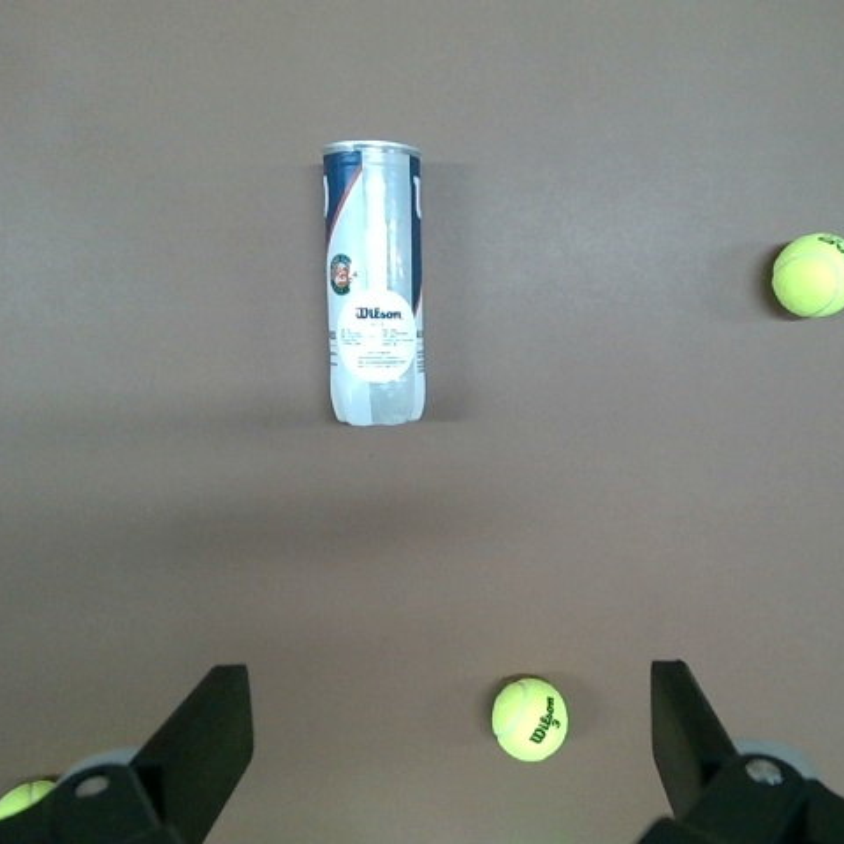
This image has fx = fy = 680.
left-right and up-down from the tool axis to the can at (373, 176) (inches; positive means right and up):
-2.9, 7.9
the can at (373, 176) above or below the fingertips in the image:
above
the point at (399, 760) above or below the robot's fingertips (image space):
below
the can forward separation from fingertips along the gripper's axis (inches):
13.9
